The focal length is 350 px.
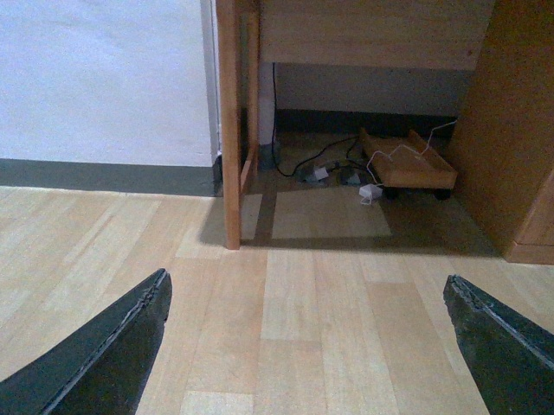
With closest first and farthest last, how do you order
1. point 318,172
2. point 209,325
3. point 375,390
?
1. point 375,390
2. point 209,325
3. point 318,172

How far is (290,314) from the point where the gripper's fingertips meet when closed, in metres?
0.68

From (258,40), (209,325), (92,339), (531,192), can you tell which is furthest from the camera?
(258,40)

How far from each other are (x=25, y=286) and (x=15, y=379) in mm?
928

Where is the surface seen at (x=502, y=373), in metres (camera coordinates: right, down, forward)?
(0.051, 0.037, 0.078)

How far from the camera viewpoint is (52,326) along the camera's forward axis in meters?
0.70

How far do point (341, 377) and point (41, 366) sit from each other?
25.28 inches

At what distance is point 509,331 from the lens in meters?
0.07

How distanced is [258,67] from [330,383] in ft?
3.06

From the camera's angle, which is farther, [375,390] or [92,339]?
[375,390]

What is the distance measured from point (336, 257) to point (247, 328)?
32.7cm

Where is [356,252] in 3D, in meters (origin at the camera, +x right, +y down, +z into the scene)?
(0.216, 0.110, 0.941)

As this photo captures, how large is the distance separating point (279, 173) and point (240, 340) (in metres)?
0.79

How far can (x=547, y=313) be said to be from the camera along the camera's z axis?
771 mm

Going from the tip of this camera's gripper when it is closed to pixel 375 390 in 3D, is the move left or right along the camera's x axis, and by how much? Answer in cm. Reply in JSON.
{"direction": "right", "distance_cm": 16.5}

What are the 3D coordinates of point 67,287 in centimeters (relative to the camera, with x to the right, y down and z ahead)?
(-49.0, 17.6, 80.4)

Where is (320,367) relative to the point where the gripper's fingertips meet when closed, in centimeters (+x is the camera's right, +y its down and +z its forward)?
(7.3, 26.7, 54.0)

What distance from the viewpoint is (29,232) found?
3.230 feet

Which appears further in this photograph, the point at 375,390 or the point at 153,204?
the point at 153,204

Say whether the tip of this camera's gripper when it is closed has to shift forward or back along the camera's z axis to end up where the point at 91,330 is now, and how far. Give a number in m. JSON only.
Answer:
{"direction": "back", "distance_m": 0.029}

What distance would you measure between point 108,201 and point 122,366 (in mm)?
1188

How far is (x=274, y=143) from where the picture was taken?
134.6cm

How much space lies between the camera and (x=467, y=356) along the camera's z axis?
0.291ft

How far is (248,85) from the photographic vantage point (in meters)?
1.13

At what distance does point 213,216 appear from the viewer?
1076 millimetres

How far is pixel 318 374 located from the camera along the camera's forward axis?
2.059 feet
